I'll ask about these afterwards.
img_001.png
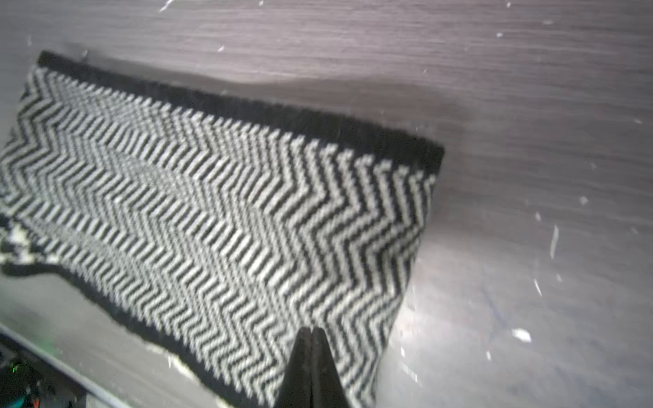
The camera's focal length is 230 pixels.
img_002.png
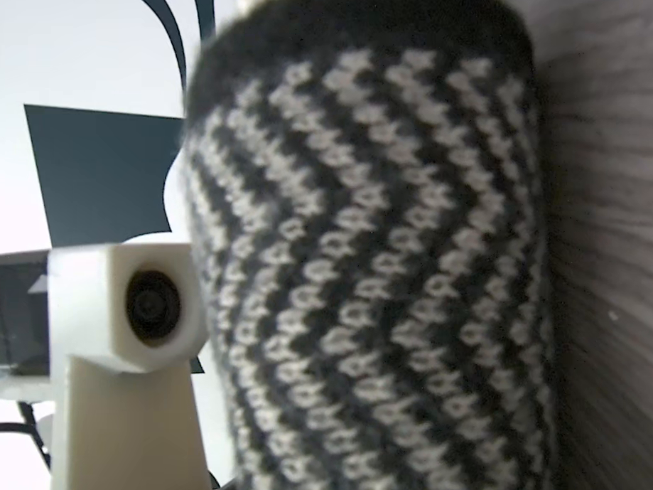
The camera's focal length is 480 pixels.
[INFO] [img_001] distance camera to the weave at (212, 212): 0.162 metres
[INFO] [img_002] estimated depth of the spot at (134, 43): 0.585 metres
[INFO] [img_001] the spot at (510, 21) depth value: 0.125 metres
